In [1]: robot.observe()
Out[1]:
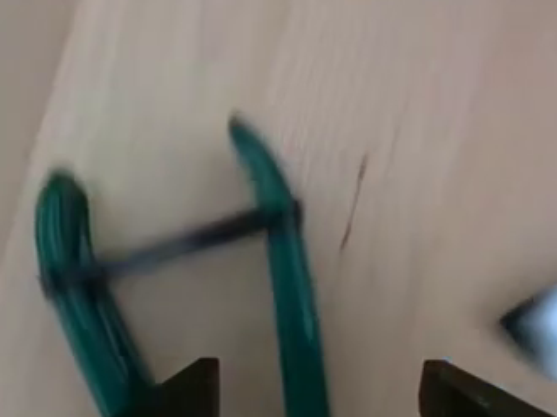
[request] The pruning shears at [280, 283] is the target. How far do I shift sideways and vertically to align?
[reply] left 7 millimetres, then up 15 millimetres
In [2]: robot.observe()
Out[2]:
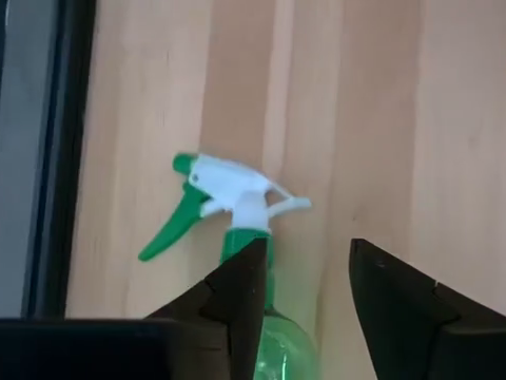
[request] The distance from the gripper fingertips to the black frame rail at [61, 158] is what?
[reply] around 229 millimetres
